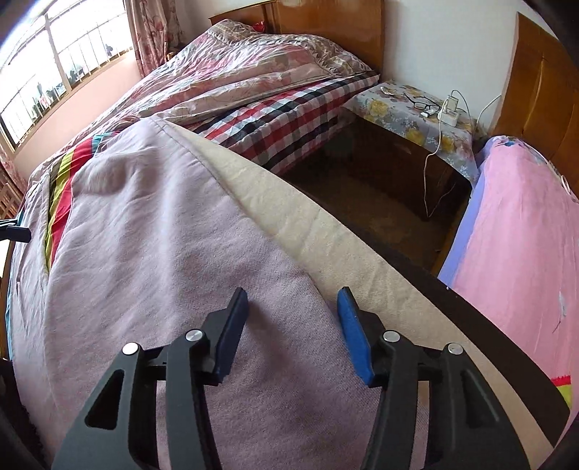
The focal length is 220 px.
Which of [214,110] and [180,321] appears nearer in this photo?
[180,321]

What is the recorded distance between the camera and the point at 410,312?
114mm

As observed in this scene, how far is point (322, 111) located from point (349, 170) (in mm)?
381

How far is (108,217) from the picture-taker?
7.48 inches

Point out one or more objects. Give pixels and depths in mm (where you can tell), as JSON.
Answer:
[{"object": "floral quilt", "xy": [235, 72], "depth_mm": 715}, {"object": "pink-sheeted bed", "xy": [524, 235]}, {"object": "pants", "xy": [181, 253], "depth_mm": 153}, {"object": "dark nightstand", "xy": [386, 153], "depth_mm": 832}]

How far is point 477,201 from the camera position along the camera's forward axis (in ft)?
1.53

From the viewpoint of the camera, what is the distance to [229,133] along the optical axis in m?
0.60

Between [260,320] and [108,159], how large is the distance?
1.014 ft

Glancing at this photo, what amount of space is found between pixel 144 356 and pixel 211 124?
0.76 m

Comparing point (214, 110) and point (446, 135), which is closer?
point (446, 135)

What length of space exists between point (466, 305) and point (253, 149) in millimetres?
668

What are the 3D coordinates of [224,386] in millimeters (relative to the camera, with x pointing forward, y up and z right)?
(100, -82, -37)

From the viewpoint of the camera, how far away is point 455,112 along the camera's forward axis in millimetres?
594

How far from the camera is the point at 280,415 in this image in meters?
0.09

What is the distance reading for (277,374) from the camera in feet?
0.34

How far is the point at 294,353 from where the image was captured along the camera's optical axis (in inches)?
4.25

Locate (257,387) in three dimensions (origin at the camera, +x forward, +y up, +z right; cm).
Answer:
(9.9, -7.9, -1.9)

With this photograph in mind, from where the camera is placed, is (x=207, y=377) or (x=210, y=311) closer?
(x=207, y=377)
